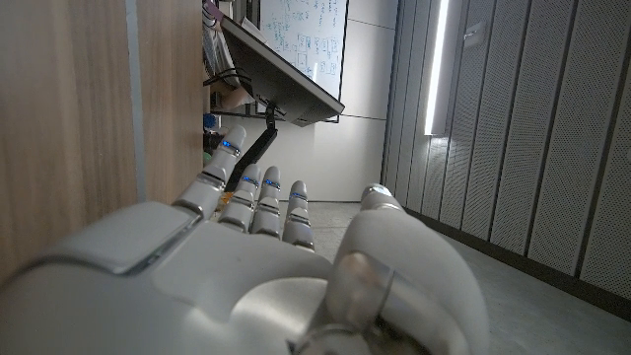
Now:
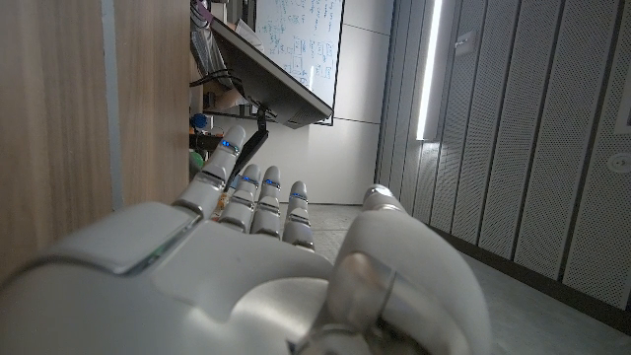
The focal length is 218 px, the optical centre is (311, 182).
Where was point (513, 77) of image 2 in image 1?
[525, 68]
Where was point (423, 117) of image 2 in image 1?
[431, 112]
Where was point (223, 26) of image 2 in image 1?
[233, 23]
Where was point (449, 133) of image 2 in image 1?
[458, 127]
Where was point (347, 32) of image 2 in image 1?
[352, 27]
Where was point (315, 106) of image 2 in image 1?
[327, 102]
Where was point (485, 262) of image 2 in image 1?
[497, 258]
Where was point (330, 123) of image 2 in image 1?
[336, 120]
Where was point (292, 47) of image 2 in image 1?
[296, 44]
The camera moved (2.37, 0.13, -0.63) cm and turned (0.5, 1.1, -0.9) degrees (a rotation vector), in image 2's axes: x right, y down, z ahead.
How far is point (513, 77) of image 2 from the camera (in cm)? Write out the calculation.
Match in image 1: (525, 68)
Lens distortion: small, but non-square pixels can throw off triangulation
Depth by eye: about 123.5 cm
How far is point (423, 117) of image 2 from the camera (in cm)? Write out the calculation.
Match in image 1: (431, 112)
Lens distortion: small
Corrected for the turn = (431, 112) rotated by (-0.5, -1.1, 0.9) degrees = (426, 117)
Disparity in x = 426 - 423 = 3 px, too small to triangulate
Depth by eye: about 172.8 cm
